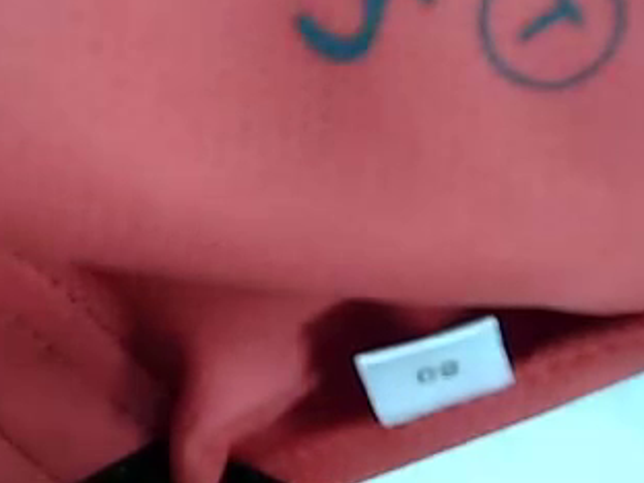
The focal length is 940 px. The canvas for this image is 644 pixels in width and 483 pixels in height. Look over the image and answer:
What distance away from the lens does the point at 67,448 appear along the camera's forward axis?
11.9 cm

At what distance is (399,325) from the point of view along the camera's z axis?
12.9cm

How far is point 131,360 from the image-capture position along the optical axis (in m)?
0.120

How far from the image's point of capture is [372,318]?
0.128 meters

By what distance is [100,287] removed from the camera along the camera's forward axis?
11.7cm

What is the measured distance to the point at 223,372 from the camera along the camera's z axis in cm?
12.1

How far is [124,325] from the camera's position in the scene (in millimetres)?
119

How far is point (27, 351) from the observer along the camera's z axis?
11.6 cm

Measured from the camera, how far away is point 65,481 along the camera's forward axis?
0.119 meters
